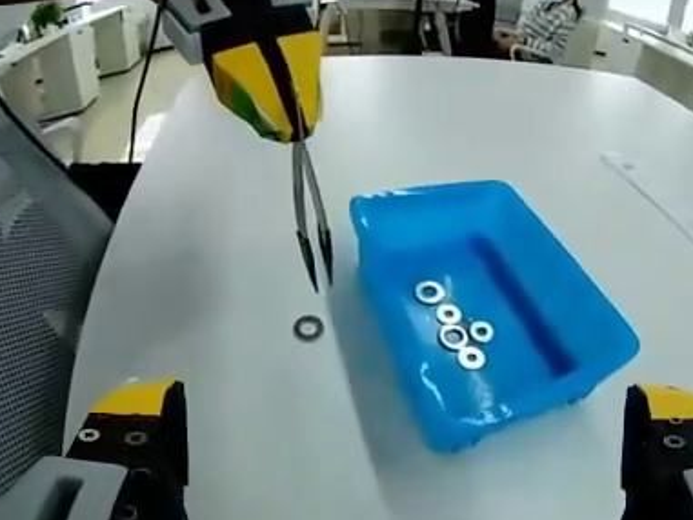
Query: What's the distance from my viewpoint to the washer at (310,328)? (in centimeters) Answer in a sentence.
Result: I'd say 24.3 cm.
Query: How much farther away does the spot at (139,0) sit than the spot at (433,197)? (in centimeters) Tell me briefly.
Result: Something like 284.6 cm.
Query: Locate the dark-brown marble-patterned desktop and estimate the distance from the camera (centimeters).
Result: I can't find the dark-brown marble-patterned desktop in this picture.
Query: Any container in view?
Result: Yes.
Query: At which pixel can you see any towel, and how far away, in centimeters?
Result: I don't see any towel in this image.
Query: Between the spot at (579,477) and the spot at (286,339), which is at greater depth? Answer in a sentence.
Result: It would be the spot at (286,339).
